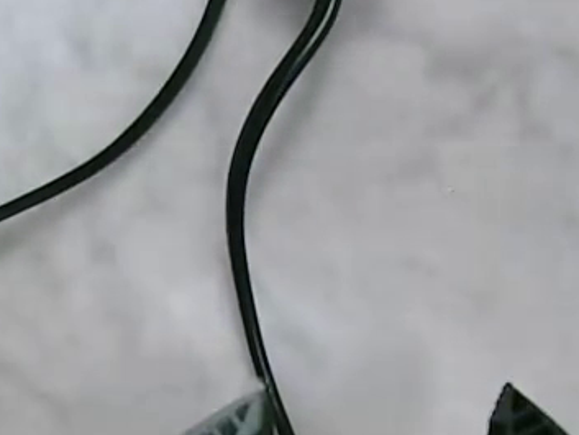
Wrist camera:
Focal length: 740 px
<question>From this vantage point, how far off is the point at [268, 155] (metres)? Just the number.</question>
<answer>0.140</answer>
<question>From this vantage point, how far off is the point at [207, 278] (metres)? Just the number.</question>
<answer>0.142</answer>
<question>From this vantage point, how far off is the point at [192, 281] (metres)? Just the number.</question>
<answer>0.143</answer>
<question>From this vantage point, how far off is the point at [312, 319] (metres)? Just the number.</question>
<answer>0.138</answer>
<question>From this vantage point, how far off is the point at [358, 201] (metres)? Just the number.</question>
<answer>0.136</answer>
